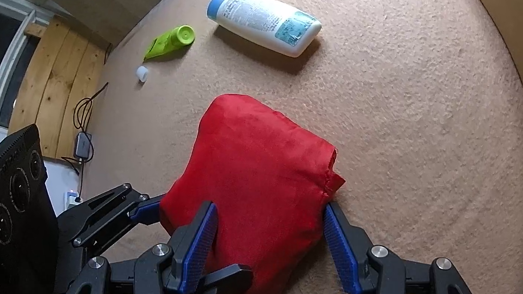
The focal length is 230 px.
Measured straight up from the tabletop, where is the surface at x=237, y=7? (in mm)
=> 28 mm
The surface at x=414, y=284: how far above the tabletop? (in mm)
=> 53 mm
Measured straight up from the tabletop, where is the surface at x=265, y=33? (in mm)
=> 22 mm
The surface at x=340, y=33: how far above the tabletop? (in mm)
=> 0 mm
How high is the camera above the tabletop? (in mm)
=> 139 mm
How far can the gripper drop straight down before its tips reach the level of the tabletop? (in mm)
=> 25 mm
